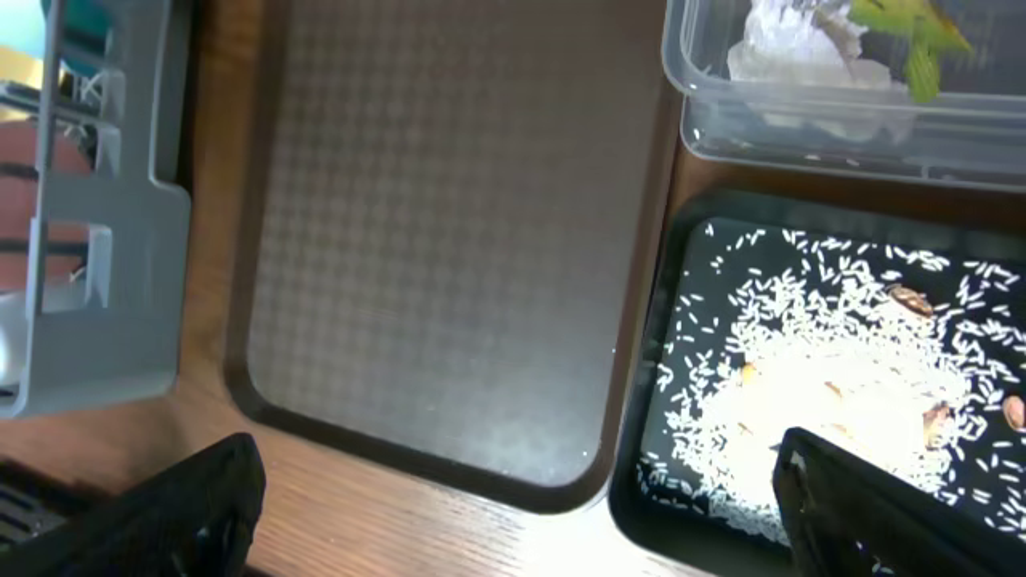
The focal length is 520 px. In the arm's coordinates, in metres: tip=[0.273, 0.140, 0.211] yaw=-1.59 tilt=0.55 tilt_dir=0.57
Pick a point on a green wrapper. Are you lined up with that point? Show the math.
Green wrapper: at (906, 32)
Spot straight below the gripper: (630, 356)
Error right in the picture ≈ 0.096 m
Error up in the picture ≈ 0.115 m
Picture right, in the arm's axes = (cos(yaw), sin(yaw)) = (cos(-1.59), sin(-1.59)) = (-0.019, -1.000)
Picture up, in the arm's axes = (-sin(yaw), cos(yaw)) = (1.000, -0.019)
Move = error right × picture right + error up × picture up = 0.096 × (-0.019, -1.000) + 0.115 × (1.000, -0.019) = (0.113, -0.098) m
Target = tip + move = (0.273, 0.140) + (0.113, -0.098) = (0.386, 0.042) m
Distance to move = √(0.113² + (-0.098)²) = 0.150 m
Lined up (within 0.02 m)? 0.150 ≥ 0.02, so no
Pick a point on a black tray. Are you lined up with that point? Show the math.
Black tray: at (704, 480)
Spot straight below the gripper: (630, 356)
Error right in the picture ≈ 0.040 m
Error up in the picture ≈ -0.067 m
Picture right, in the arm's axes = (cos(yaw), sin(yaw)) = (cos(-1.59), sin(-1.59)) = (-0.019, -1.000)
Picture up, in the arm's axes = (-sin(yaw), cos(yaw)) = (1.000, -0.019)
Move = error right × picture right + error up × picture up = 0.040 × (-0.019, -1.000) + (-0.067) × (1.000, -0.019) = (-0.068, -0.039) m
Target = tip + move = (0.273, 0.140) + (-0.068, -0.039) = (0.205, 0.101) m
Distance to move = √((-0.068)² + (-0.039)²) = 0.078 m
Lined up (within 0.02 m)? 0.078 ≥ 0.02, so no
